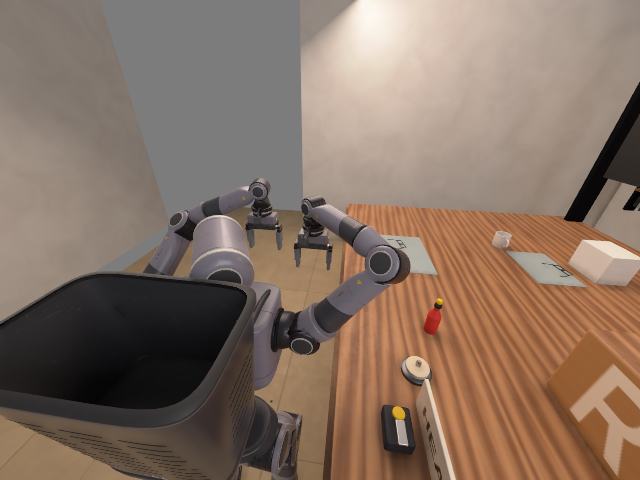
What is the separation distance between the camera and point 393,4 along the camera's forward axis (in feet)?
7.203

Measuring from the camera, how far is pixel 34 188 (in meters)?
2.142

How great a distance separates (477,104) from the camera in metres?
2.474

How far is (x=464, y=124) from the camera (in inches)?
101.27

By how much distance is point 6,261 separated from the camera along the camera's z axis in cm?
199.9

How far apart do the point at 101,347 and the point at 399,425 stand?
2.463 ft

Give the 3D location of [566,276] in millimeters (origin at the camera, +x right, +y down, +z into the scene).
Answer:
(1395, 207, 1363)

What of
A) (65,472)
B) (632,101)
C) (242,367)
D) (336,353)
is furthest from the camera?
(632,101)

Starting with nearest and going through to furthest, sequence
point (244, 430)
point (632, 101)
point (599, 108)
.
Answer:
point (244, 430)
point (632, 101)
point (599, 108)

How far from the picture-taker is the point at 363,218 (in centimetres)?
205.6

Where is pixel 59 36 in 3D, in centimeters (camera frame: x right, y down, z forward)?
(-242.0, -189.0, 223.7)

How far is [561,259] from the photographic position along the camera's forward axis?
154.1 cm

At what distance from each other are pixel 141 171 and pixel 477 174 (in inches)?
167.08

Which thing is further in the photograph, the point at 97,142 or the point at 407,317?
the point at 97,142

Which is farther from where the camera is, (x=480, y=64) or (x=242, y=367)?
(x=480, y=64)

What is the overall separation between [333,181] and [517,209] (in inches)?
89.01

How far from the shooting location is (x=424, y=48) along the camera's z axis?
231.5cm

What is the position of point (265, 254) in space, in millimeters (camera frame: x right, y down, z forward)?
(-702, 187, 3104)

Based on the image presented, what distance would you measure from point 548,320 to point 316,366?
1.386m

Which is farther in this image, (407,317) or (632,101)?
(632,101)

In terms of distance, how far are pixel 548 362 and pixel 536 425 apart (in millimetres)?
294

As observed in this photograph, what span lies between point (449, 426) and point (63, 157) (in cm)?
357.2

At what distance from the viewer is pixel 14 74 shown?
6.439 ft
